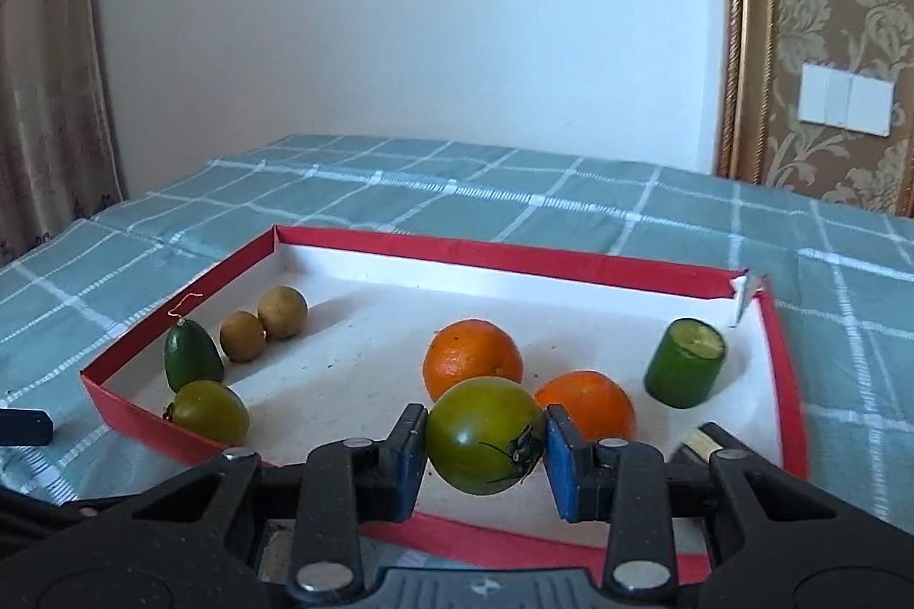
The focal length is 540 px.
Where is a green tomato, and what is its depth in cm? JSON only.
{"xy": [481, 434], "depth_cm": 11.9}
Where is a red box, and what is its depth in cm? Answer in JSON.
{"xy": [489, 537], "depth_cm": 15.3}
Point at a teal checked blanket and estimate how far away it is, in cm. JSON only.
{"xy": [562, 198], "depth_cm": 49.4}
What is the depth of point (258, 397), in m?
0.250
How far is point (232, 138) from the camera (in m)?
0.966
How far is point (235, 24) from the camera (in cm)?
85.4
